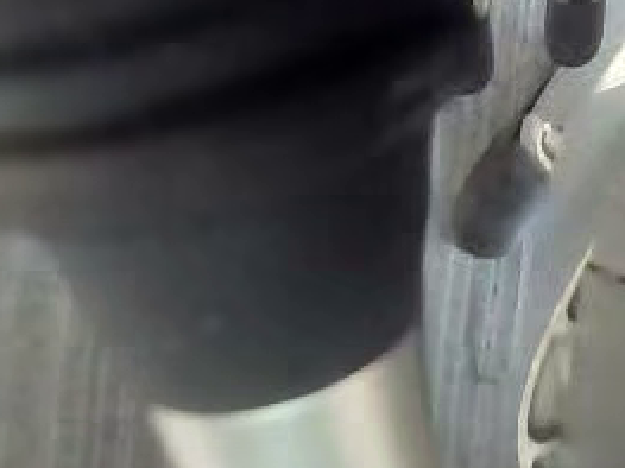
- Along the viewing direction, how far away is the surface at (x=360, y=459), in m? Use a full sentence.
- Looking through the camera, the surface at (x=360, y=459) is about 0.075 metres away.
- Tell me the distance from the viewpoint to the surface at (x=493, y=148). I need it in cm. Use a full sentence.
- The surface at (x=493, y=148) lies at roughly 54.8 centimetres from the camera.
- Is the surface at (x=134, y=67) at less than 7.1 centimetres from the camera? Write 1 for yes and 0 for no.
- 1
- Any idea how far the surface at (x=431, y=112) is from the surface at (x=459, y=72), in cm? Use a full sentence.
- The vector from the surface at (x=431, y=112) to the surface at (x=459, y=72) has a length of 0.5 centimetres.
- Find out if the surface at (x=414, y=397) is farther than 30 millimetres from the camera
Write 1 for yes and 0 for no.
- 1
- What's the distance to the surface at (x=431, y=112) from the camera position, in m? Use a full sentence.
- In this image, the depth of the surface at (x=431, y=112) is roughly 0.065 metres.
